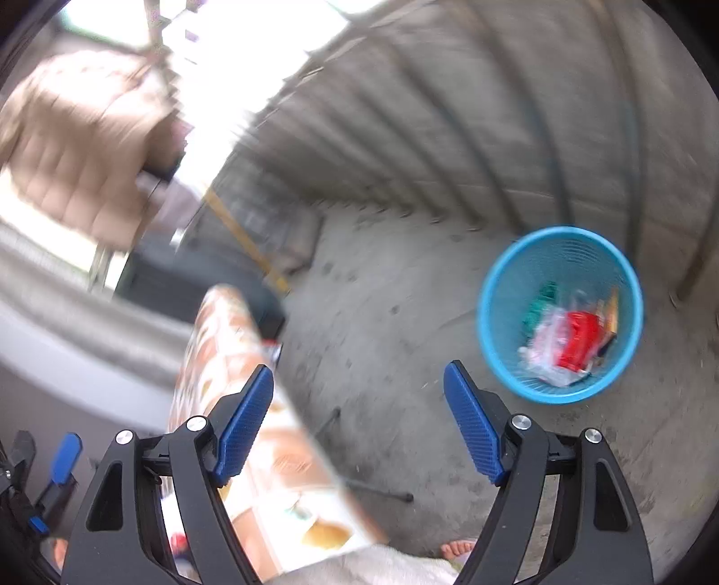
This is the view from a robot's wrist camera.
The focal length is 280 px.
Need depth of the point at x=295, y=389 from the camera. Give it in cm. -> 102.6 cm
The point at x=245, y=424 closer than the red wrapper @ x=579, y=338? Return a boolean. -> true
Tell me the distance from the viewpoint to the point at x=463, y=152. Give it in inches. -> 23.5 in
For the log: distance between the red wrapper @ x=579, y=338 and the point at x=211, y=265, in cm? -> 129.5 cm
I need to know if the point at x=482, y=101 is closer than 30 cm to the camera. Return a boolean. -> false
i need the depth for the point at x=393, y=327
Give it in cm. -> 80.3 cm
